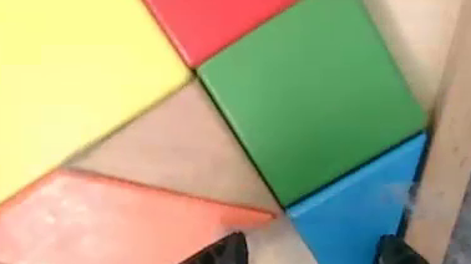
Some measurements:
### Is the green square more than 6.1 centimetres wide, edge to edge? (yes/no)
No

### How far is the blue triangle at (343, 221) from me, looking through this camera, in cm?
13.4 centimetres or so.

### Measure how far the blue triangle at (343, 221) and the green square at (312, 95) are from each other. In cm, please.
Looks like 3.1 centimetres.

